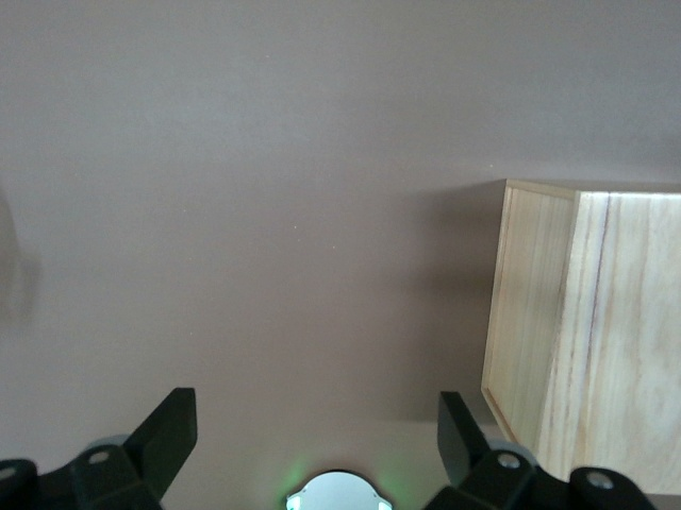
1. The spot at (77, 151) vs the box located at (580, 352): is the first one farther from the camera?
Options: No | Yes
Yes
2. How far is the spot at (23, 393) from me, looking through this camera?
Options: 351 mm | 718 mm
718 mm
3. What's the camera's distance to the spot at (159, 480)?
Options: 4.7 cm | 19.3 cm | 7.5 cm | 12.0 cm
12.0 cm
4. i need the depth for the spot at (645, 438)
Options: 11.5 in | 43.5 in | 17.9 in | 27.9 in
17.9 in
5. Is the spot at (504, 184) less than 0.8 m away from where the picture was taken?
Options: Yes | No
Yes
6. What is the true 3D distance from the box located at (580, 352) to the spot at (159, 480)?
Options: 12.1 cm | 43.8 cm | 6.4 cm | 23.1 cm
43.8 cm
